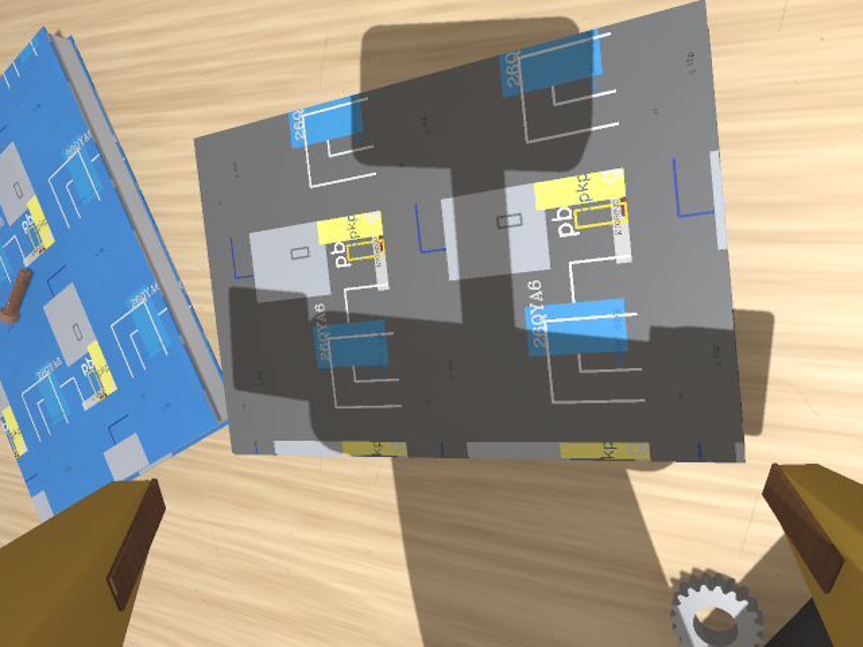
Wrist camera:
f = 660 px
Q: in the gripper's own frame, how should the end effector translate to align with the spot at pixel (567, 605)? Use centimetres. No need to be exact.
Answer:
Right: 5 centimetres, then down: 14 centimetres.
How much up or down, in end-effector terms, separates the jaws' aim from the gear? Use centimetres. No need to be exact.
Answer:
Down: 11 centimetres.
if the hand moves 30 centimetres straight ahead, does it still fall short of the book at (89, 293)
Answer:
No.
